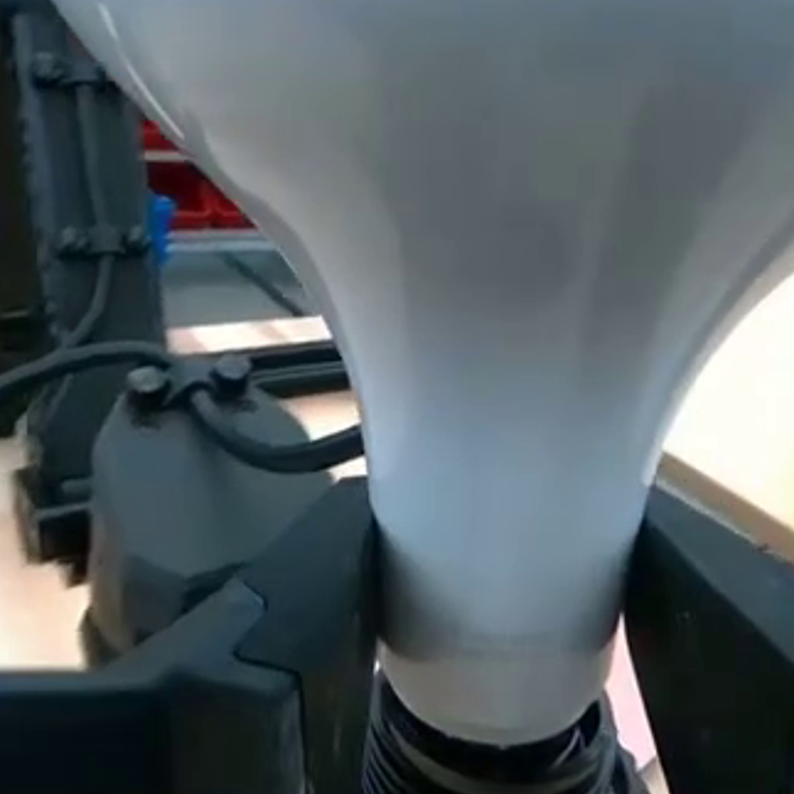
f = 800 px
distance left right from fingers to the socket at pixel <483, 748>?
3 millimeters to the left

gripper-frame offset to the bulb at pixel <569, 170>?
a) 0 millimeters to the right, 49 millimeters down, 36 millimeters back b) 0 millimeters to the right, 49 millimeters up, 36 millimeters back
b

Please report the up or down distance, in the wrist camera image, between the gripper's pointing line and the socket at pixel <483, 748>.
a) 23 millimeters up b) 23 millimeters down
b

